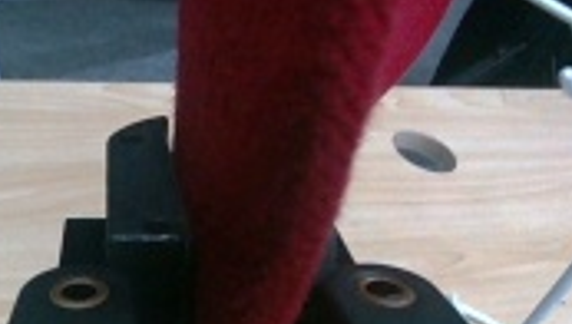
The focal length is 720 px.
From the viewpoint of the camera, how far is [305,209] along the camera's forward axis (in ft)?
0.24

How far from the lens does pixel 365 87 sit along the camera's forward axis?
6.6 centimetres

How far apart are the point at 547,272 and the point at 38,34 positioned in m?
1.37

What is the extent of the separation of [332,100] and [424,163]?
504 millimetres

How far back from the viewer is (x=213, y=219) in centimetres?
7.8

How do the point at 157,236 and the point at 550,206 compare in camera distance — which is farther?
the point at 550,206

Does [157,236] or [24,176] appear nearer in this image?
[157,236]

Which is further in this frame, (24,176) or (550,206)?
(550,206)

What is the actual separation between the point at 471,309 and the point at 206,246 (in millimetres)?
387

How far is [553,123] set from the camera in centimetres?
68.4

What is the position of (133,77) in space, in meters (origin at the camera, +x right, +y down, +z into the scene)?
(-0.342, -0.190, 1.586)

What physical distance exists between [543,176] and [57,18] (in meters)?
1.36

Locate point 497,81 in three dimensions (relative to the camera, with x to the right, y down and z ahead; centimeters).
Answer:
(44.8, -17.9, 171.6)

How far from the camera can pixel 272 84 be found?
0.07 meters

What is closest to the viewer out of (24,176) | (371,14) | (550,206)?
(371,14)

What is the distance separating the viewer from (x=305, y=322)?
0.275 ft

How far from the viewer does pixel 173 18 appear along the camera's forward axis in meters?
1.87

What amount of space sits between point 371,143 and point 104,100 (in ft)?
0.66

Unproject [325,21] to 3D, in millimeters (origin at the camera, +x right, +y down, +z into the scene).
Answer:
(3, -12, 62)

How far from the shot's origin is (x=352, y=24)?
62mm

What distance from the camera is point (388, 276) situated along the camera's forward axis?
8.3 centimetres

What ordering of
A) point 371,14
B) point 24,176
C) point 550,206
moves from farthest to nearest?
point 550,206 → point 24,176 → point 371,14

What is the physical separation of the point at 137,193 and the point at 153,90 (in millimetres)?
441
